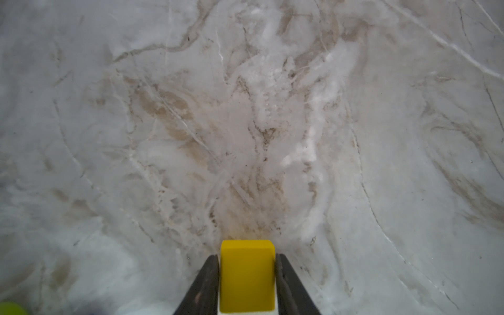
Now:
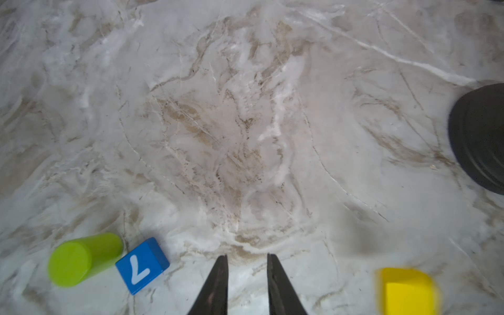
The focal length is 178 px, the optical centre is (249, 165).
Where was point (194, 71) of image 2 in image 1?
[191, 39]
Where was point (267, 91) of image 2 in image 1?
[301, 89]
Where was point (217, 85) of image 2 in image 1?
[225, 68]
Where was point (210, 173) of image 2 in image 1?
[200, 210]
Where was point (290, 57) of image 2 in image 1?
[339, 41]
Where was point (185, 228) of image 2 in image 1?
[150, 302]
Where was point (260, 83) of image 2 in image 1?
[291, 75]
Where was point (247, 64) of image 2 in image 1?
[274, 43]
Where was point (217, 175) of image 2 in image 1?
[212, 215]
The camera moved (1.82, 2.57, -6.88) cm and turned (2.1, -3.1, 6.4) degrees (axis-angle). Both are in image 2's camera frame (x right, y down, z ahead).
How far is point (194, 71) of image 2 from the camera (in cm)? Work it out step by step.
Match in image 1: (191, 39)
Lens distortion: small, but non-square pixels can throw off triangulation
Depth by eye ≈ 19.8 cm
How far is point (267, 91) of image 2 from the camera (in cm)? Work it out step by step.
Match in image 1: (301, 89)
Lens distortion: small
Without the rotation = (301, 89) rotated by (-2.1, 3.1, -6.4) degrees = (302, 90)
Shift in x = 302 - 267 = 35 px
Pixels from centre = 302 - 249 = 53 px
Depth = (focal length × move right - pixels from centre × move ahead) / shift = (178 × 1.82 - 53 × (-6.88)) / 35 = (323.96 - (-364.64)) / 35 = 688.6 / 35 = 19.7 cm
